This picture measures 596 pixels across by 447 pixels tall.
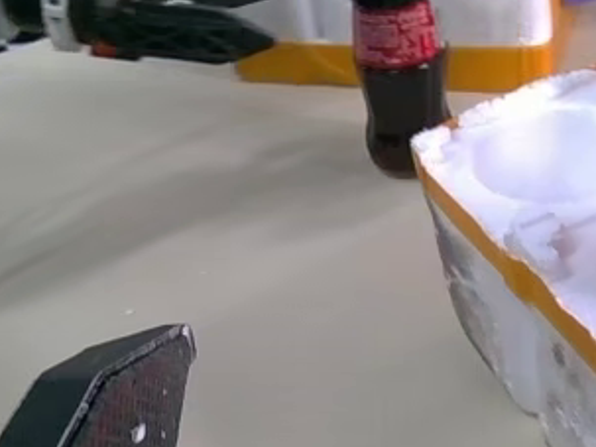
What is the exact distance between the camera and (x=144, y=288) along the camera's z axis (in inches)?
18.02

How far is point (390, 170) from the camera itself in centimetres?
48.8

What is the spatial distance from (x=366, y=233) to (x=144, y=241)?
14.3 cm

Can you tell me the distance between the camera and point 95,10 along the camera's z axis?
42.2cm

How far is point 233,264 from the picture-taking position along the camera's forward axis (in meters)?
0.455

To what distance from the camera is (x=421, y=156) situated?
31.9 centimetres

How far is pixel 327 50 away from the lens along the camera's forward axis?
59.1 cm

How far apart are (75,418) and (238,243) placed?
40.0cm

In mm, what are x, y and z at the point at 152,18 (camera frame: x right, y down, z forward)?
(-76, -108, 429)

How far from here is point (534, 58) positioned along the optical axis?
20.56 inches

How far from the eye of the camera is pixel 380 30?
42.9 cm

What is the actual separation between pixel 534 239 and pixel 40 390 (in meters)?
0.213

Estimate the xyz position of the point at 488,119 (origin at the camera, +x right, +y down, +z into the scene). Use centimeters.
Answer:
(8.1, -4.4, 33.2)

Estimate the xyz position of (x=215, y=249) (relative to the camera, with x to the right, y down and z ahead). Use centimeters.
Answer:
(-4.9, 1.6, 47.2)

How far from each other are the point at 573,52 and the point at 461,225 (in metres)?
0.323

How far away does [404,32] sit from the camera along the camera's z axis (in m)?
0.428
